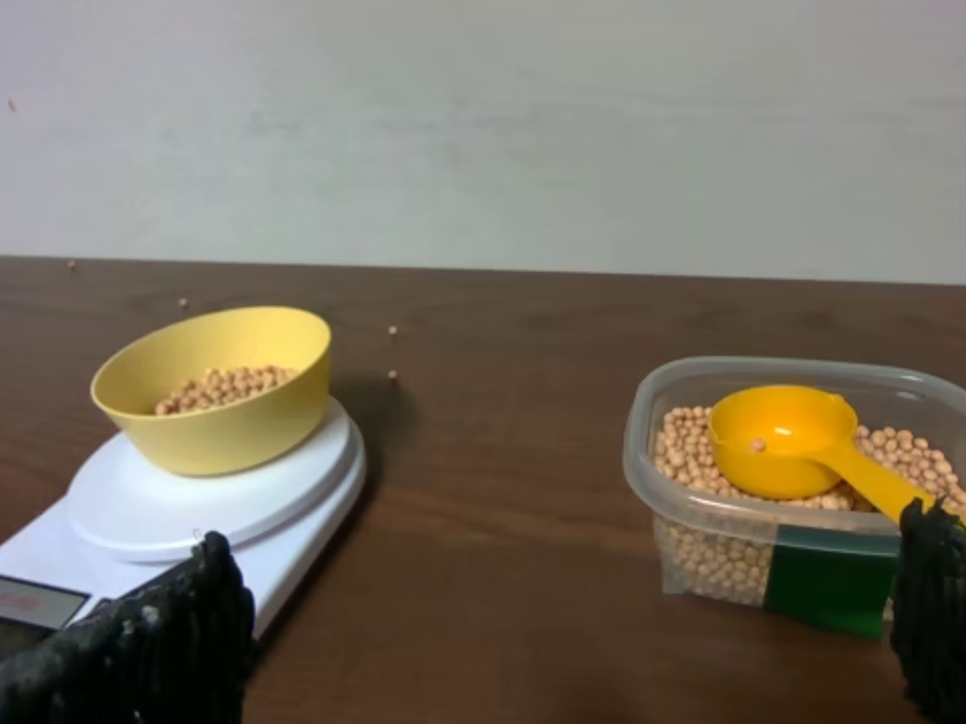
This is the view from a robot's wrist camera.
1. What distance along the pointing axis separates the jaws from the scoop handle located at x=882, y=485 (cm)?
13 cm more.
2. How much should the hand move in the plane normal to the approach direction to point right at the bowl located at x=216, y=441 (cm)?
It's 16 cm left and 9 cm down.
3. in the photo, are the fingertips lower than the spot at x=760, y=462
Yep.
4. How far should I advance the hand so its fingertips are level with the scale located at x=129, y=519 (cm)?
Approximately 17 cm.
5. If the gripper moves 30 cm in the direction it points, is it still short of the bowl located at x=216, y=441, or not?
nope
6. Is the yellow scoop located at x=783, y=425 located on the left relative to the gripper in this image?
nope
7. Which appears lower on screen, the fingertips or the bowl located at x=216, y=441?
In the picture, the fingertips appear lower than the bowl located at x=216, y=441.
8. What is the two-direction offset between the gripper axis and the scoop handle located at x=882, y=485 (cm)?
You'd move 12 cm right and 7 cm down.
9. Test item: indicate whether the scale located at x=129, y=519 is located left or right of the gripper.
left
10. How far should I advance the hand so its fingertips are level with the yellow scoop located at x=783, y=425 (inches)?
8 in.
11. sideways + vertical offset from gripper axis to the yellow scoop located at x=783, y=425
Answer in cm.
Go 11 cm right and 9 cm down.
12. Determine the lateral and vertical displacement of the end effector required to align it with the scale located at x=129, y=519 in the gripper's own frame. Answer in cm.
Shift 20 cm left and 12 cm down.
